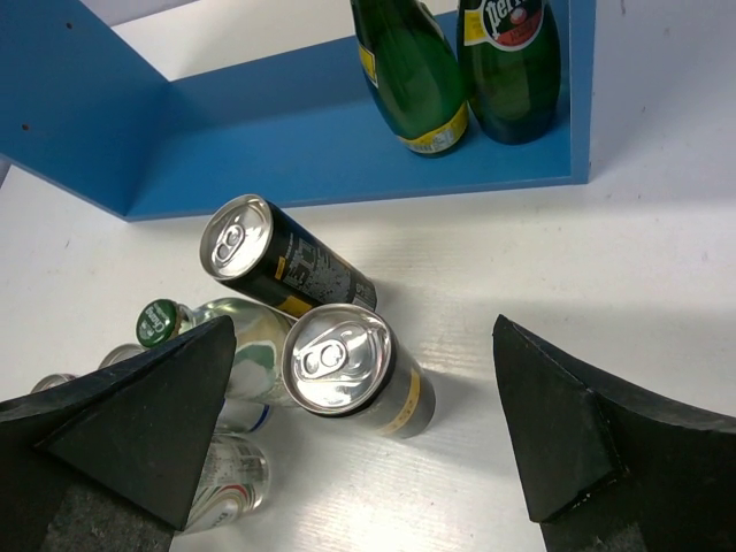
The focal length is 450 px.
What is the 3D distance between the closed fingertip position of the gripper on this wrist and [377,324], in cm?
6.7

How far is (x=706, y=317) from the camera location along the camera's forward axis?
28.5 cm

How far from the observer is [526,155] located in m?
0.357

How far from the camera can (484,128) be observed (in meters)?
0.364

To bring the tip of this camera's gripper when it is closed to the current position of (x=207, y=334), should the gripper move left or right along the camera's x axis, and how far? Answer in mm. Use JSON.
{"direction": "left", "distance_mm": 43}

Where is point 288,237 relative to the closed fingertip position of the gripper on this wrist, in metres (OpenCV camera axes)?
(-0.047, -0.040, 0.115)

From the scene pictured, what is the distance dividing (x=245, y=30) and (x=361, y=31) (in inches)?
14.42

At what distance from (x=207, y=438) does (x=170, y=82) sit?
0.590 m

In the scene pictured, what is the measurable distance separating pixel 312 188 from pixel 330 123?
2.85 inches

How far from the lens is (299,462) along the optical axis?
0.358 m

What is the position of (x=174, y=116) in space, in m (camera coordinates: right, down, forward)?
(-0.254, -0.196, 0.560)

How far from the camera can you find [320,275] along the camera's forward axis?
29.4cm

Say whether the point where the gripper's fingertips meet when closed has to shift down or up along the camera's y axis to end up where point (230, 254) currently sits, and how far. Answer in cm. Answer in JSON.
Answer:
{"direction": "up", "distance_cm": 2.9}

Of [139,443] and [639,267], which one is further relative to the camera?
[639,267]

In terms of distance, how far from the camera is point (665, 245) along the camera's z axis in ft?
1.009

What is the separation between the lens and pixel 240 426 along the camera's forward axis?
0.360 m

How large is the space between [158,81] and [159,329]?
47.1cm

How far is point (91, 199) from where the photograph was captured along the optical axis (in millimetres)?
491

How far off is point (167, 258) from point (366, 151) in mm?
252

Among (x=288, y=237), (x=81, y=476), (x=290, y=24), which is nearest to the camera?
(x=81, y=476)

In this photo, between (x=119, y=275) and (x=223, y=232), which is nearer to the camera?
(x=223, y=232)

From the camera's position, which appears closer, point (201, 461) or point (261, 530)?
point (201, 461)

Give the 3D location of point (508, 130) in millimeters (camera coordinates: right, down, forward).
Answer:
(101, -111, 348)

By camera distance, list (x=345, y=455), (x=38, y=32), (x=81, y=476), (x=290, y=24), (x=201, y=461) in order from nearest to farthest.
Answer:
1. (x=81, y=476)
2. (x=201, y=461)
3. (x=345, y=455)
4. (x=38, y=32)
5. (x=290, y=24)

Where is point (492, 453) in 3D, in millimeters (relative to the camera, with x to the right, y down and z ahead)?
(79, 123, 307)

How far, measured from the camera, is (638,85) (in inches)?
13.86

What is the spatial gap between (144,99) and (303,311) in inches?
16.59
